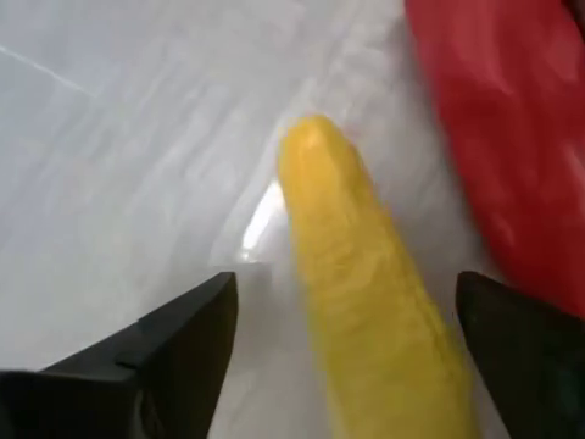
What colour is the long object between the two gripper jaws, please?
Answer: Yellow.
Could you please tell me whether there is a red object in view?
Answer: Yes, there is.
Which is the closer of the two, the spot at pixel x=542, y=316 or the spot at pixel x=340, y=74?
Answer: spot at pixel x=542, y=316
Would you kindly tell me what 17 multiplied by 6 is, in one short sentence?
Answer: 17 multiplied by 6 is 102.
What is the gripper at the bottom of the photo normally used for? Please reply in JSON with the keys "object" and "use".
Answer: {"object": "gripper", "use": "grasping and holding objects"}
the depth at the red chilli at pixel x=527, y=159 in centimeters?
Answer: 10.9
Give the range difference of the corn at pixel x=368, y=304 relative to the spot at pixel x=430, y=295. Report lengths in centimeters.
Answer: -2.3
